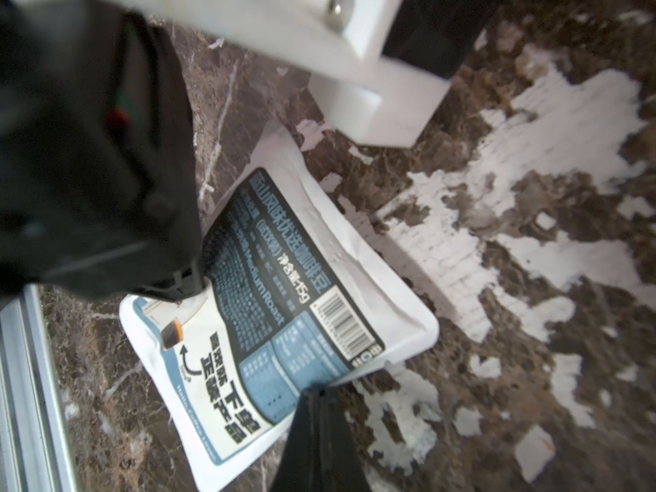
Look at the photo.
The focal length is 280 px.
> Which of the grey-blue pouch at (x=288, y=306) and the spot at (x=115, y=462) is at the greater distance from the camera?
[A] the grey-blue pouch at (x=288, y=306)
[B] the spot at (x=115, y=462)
[B] the spot at (x=115, y=462)
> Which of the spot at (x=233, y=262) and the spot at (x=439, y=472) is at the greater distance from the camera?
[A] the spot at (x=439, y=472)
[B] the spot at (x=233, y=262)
[B] the spot at (x=233, y=262)
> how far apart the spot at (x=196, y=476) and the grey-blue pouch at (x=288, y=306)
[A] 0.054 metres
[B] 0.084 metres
[B] 0.084 metres
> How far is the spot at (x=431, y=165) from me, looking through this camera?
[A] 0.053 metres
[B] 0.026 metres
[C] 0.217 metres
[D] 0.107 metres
[D] 0.107 metres
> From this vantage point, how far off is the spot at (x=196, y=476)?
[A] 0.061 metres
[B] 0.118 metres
[B] 0.118 metres
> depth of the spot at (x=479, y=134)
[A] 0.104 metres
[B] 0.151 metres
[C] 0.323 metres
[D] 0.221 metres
[A] 0.104 metres
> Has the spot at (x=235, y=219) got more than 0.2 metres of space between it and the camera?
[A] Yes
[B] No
[B] No
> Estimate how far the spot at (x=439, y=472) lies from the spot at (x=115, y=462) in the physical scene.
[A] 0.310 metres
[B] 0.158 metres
[B] 0.158 metres
